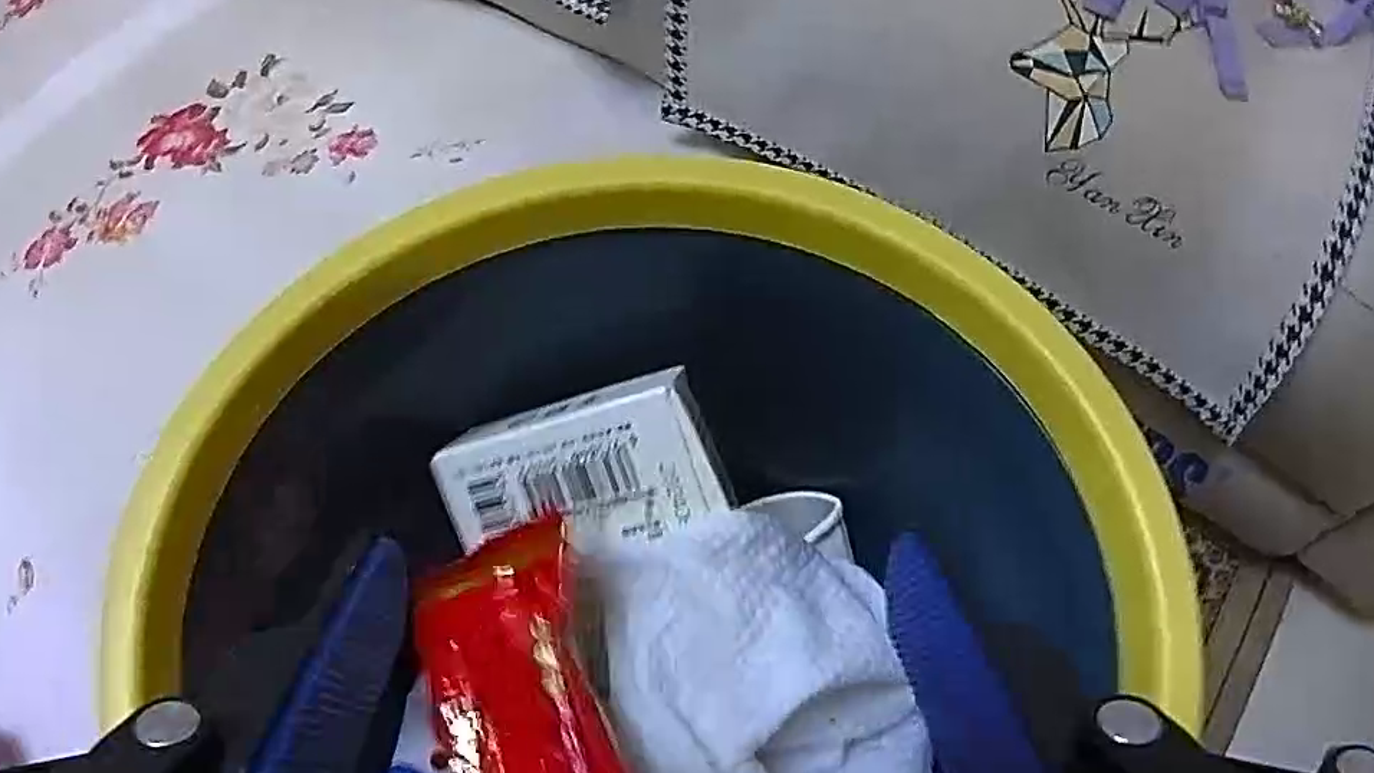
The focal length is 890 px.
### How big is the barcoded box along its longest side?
I make the barcoded box about 7.3 cm.

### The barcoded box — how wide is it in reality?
3.5 cm

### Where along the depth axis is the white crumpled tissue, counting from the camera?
Estimated at 19.4 cm.

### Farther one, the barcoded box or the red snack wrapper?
The barcoded box is further away.

